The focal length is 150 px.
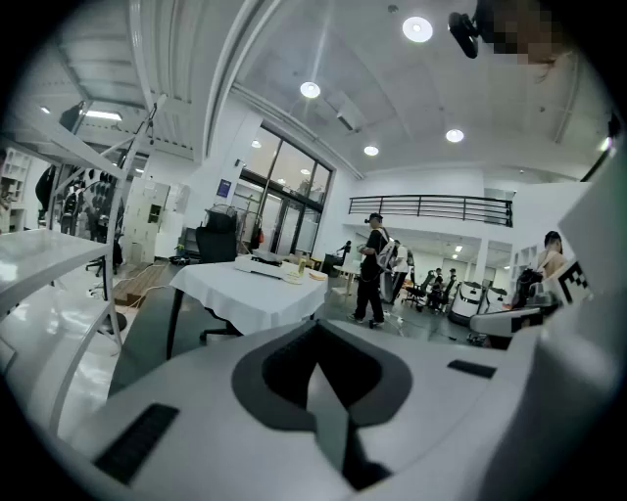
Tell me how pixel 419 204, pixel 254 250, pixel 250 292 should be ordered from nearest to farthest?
pixel 250 292, pixel 254 250, pixel 419 204

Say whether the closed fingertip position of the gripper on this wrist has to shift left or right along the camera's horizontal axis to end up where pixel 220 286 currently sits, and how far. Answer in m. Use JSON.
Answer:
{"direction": "left", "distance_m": 0.444}

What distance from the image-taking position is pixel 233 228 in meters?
1.276

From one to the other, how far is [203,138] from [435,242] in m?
7.467

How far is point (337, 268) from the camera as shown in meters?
2.752

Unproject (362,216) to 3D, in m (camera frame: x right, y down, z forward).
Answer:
(2.032, -1.366, 6.046)

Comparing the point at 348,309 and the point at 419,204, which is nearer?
the point at 348,309

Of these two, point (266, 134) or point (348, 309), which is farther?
point (266, 134)

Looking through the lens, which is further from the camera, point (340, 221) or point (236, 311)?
point (340, 221)

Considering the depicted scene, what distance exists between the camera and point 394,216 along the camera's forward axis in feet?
16.760

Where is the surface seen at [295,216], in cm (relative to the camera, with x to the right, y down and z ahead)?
(-71.8, -117.8, 531.8)

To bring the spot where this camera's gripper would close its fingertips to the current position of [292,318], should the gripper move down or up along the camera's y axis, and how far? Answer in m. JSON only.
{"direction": "down", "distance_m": 0.283}

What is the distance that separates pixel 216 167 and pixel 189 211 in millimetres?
1318

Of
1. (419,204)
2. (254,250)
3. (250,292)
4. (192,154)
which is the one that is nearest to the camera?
(250,292)

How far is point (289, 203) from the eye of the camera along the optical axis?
505.9cm

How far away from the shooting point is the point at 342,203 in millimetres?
6400

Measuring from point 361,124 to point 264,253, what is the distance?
5443 millimetres

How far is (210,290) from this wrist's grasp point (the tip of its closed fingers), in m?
0.689

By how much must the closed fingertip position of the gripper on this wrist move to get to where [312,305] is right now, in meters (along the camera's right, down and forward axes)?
(-0.028, 0.330, 0.846)

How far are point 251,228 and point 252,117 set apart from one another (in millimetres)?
3413

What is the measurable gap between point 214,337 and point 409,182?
6810 millimetres

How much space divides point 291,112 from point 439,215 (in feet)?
19.467

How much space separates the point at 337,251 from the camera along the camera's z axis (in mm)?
6298

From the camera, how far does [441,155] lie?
373.6cm

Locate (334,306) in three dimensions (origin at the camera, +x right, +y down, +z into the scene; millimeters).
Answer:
(366, 1091, 2661)

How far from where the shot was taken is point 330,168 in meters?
5.970

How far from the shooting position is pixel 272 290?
2.469ft
